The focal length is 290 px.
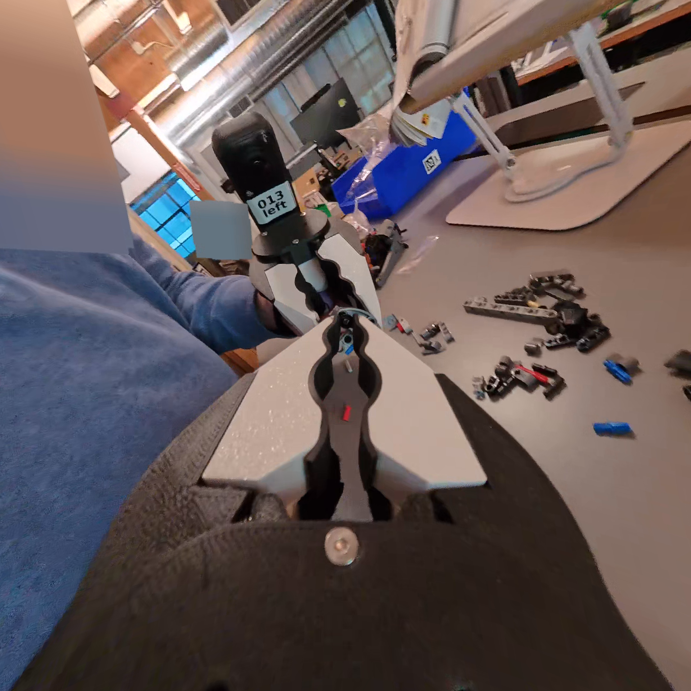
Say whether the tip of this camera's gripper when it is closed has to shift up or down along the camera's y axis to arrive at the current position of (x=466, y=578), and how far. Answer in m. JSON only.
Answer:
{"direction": "down", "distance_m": 0.052}

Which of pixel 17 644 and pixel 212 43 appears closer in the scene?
pixel 17 644

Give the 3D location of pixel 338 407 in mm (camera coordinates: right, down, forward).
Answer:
(-8, 68, 316)

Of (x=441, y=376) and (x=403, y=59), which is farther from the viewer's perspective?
(x=403, y=59)

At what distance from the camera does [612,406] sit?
0.570ft

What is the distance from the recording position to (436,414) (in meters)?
0.080

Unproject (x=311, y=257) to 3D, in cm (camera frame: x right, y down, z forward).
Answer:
(-3.0, -7.8, 25.6)

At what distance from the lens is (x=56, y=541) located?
156mm

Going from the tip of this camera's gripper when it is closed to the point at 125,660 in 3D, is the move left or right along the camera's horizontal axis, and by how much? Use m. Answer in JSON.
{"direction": "left", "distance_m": 0.029}

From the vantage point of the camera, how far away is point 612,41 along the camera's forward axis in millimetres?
1252

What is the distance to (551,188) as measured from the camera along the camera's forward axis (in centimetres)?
34.3

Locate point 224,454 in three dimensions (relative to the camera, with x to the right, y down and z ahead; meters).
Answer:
(-0.029, 0.026, 0.069)

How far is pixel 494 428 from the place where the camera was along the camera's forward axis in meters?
0.076

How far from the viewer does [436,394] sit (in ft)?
0.283

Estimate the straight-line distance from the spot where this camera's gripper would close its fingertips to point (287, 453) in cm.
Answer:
9.4

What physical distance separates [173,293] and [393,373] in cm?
40.6

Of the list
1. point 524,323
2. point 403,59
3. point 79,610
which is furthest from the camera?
point 403,59

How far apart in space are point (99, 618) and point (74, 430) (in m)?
0.191

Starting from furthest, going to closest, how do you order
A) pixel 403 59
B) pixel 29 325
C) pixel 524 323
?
1. pixel 403 59
2. pixel 524 323
3. pixel 29 325

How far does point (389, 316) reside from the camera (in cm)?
35.4

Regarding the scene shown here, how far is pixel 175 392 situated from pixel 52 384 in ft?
0.256

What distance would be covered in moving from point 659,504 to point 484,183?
1.556ft

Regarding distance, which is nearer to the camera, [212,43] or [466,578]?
[466,578]

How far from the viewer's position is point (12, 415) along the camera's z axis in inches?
6.50

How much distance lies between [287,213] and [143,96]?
559.8cm

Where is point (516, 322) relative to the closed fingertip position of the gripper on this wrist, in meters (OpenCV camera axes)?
(0.150, -0.006, 0.103)

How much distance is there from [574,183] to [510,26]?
17.7 cm
